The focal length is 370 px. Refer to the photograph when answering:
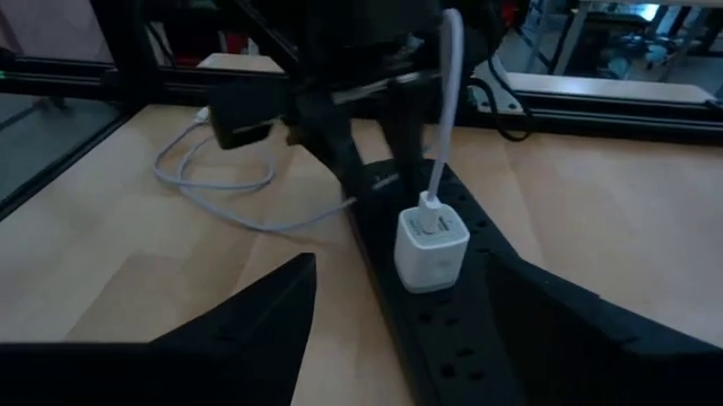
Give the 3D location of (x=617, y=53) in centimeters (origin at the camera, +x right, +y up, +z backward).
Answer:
(181.9, 109.0, -261.1)

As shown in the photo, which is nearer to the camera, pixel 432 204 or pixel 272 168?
pixel 432 204

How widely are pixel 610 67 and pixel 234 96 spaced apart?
3.076 meters

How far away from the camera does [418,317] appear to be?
201mm

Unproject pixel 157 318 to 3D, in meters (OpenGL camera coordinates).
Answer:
(-0.129, -0.071, -0.225)

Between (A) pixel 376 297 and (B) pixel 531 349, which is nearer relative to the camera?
(B) pixel 531 349

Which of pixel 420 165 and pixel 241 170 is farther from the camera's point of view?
pixel 241 170

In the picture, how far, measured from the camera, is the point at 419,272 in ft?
0.655

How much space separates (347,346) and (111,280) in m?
0.168

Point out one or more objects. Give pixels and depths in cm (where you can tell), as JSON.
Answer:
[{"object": "adapter", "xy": [430, 250], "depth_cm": 19.1}, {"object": "USB", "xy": [449, 113]}]

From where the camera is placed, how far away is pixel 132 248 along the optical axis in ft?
0.880

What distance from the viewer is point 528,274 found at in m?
0.086

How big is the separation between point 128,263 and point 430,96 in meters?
0.240

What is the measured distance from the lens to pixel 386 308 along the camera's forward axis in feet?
0.718

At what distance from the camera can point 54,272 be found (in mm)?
250

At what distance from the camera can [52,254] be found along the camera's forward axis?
0.861 ft

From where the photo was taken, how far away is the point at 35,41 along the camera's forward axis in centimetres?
184.2

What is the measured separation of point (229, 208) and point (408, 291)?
174 millimetres
